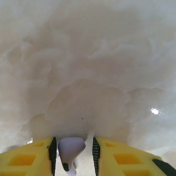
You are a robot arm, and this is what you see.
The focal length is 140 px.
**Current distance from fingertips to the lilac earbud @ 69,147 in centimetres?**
0.6 cm

